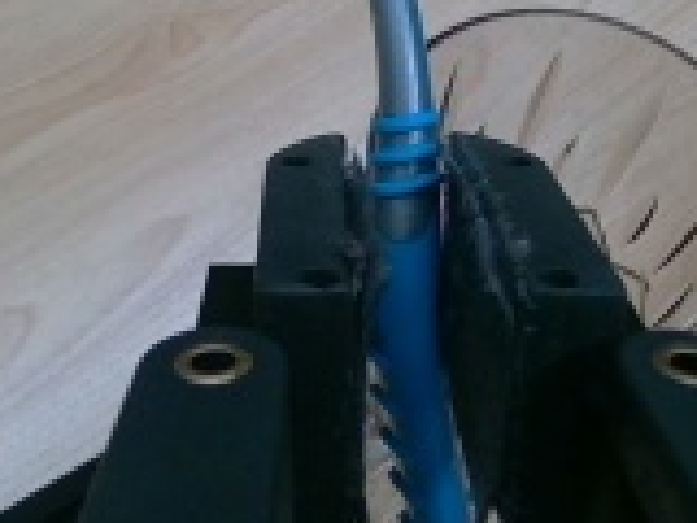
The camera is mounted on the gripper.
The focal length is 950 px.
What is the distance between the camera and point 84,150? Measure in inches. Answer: 11.2in.
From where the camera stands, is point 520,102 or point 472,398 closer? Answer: Point 472,398.
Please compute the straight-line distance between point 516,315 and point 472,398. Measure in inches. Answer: 0.6in.
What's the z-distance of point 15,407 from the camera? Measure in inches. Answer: 9.8in.
